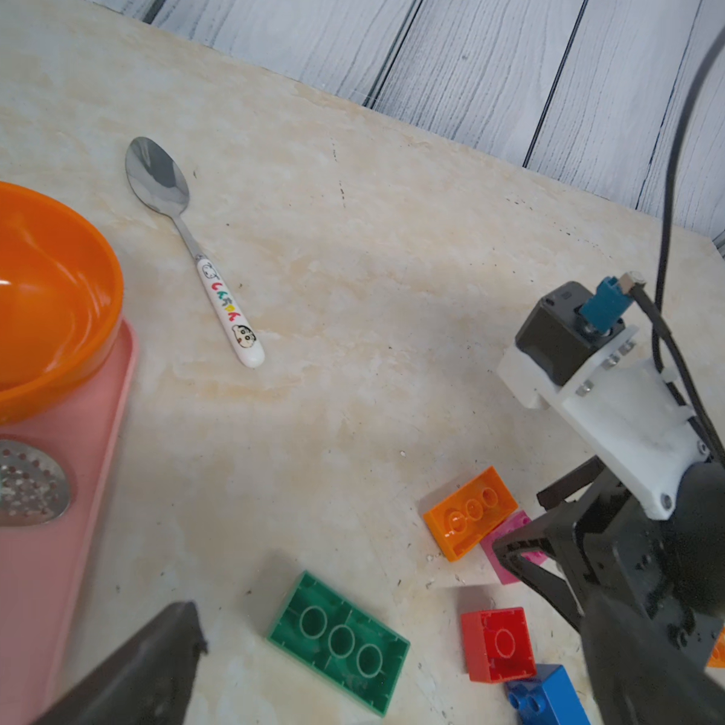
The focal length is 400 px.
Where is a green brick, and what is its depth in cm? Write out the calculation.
Location: (322, 630)
Edge pixels: (285, 604), (397, 680)
Span in the image = √((397 − 285)² + (680 − 604)²) = 135 px
True span ≈ 6.3 cm
Depth = focal length × true span / span in the image = 400 × 6.3 / 135 = 18.7 cm
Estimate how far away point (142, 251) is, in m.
0.27
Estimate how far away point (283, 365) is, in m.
0.27
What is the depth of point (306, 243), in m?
0.33
